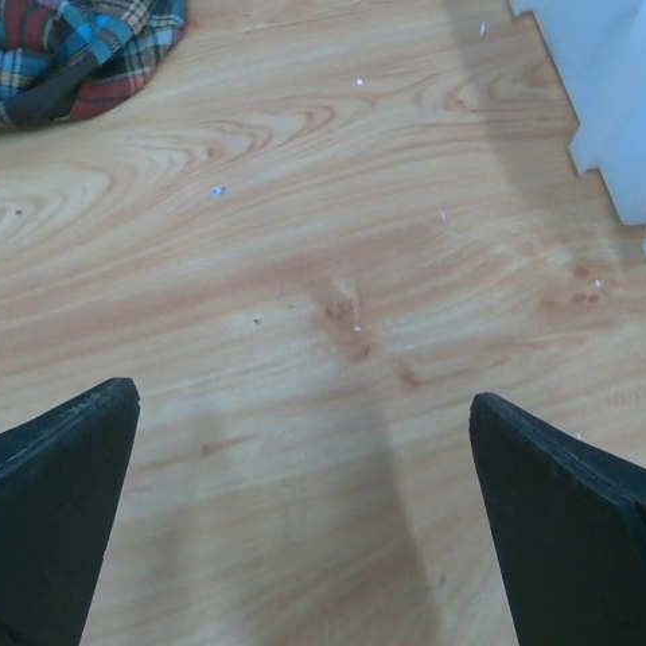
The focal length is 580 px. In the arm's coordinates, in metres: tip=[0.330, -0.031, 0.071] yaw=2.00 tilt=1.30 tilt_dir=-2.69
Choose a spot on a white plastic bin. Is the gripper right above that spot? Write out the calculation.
White plastic bin: at (634, 47)
Spot straight below the gripper: (320, 451)
Error right in the image: about 0.103 m
Error up in the image: about 0.113 m
Image right, in the arm's axes = (cos(yaw), sin(yaw)) = (cos(2.00), sin(2.00)) = (-0.416, 0.909)
Image up, in the arm's axes = (-sin(yaw), cos(yaw)) = (-0.909, -0.416)
Move = error right * image right + error up * image up = 0.103 * (-0.416, 0.909) + 0.113 * (-0.909, -0.416) = (-0.146, 0.047) m
Target = tip + move = (0.330, -0.031) + (-0.146, 0.047) = (0.184, 0.016) m
Length of the move = sqrt((-0.146)^2 + 0.047^2) = 0.153 m
Lined up (within 0.02 m)? 0.153 >= 0.02, so no
